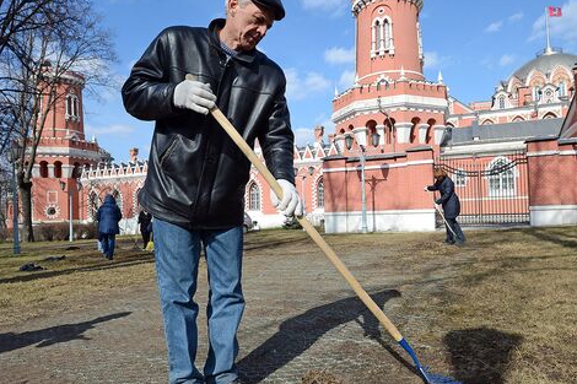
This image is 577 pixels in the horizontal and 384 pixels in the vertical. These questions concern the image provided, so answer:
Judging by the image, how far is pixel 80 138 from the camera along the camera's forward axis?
50.6 meters

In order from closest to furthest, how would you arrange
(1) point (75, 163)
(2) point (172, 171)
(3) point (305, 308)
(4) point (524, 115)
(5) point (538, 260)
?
(2) point (172, 171)
(3) point (305, 308)
(5) point (538, 260)
(1) point (75, 163)
(4) point (524, 115)

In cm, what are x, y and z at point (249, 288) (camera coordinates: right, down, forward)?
(-52, 133, 614)

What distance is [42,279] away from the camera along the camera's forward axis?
8514 mm

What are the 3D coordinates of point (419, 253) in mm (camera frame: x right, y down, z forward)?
(2855, 1339, 9563)

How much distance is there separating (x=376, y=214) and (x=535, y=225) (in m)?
6.13

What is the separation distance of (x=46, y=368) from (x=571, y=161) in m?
17.7

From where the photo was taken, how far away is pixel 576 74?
2718 cm

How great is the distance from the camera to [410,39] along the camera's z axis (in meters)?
33.7

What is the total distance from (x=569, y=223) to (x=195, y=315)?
56.2 ft

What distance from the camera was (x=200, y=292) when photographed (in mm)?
5971

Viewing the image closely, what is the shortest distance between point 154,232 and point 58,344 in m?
2.08

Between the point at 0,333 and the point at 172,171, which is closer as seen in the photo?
the point at 172,171

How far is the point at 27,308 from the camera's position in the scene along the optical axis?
562cm

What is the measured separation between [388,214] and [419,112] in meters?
15.8

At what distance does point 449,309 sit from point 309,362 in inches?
72.6

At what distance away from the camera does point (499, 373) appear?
2.49 meters

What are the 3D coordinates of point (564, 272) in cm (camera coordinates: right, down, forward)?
(363, 107, 564)

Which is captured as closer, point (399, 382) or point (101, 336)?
point (399, 382)

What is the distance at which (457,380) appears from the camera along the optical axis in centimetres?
242

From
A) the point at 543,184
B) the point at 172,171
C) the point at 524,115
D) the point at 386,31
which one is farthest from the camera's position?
the point at 524,115

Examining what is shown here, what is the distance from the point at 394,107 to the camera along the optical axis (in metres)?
31.2
